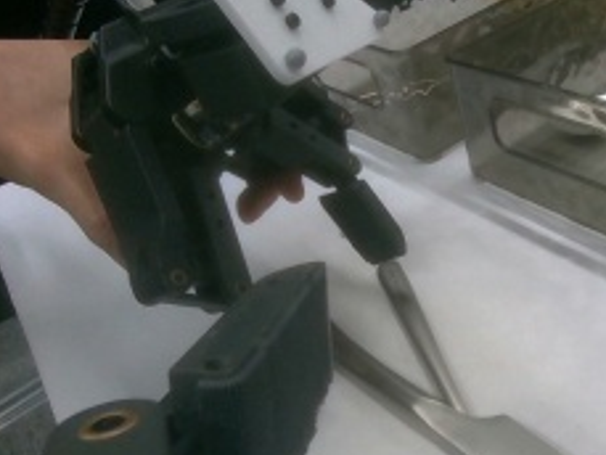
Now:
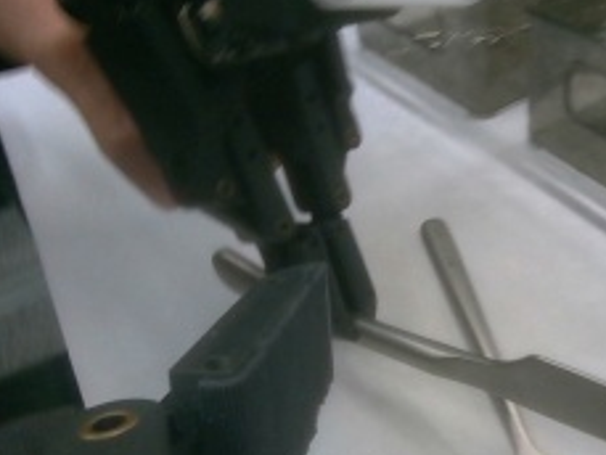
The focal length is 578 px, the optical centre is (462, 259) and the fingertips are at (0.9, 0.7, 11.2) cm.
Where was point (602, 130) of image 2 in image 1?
[534, 157]
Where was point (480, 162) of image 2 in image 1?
[429, 202]
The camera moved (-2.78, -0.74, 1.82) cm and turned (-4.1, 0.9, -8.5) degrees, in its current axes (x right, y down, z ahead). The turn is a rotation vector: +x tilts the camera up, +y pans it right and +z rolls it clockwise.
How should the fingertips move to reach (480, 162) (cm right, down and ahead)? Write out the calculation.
In image 1: (429, 202)
Lens distortion: small
Without the rotation = (429, 202) rotated by (4.1, -0.9, 8.5) degrees = (432, 155)
Parallax in x = 432 - 480 = -48 px
Pixels from centre = 432 - 462 = -30 px
Depth = (focal length * move right - pixels from centre * move ahead) / parallax = (578 * (-2.78) - (-30) * 1.82) / (-48) = (-1606.84 - (-54.6)) / (-48) = -1552.24 / (-48) = 32.3 cm
Right of the camera = (x - centre x) * depth / focal length = (480 - 462) * 32.3 / 578 = 1.0 cm
Down from the camera = (y - centre y) * depth / focal length = (162 - 259) * 32.3 / 578 = -5.4 cm
From the fingertips = (right, down, depth) - fingertips = (1.0, -5.4, 32.3) - (0.9, 0.7, 11.2) = (0.1, -6.1, 21.1) cm
If I closed now, would that point be between the fingertips? no
